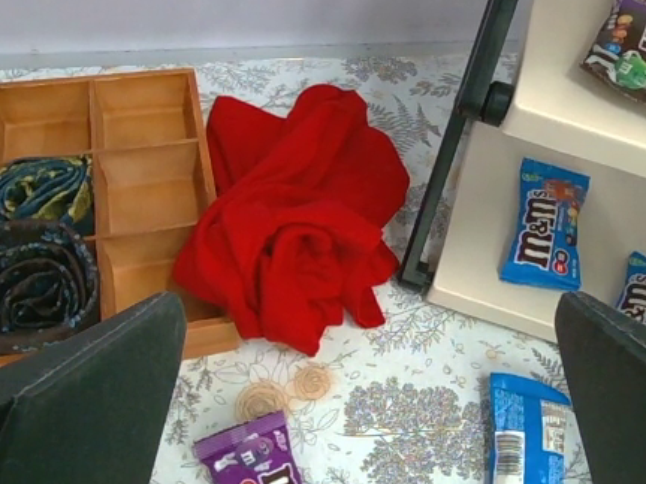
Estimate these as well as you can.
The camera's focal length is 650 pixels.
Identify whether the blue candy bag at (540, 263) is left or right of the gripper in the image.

Going by the photo, right.

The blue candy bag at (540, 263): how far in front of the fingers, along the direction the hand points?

226 millimetres ahead.

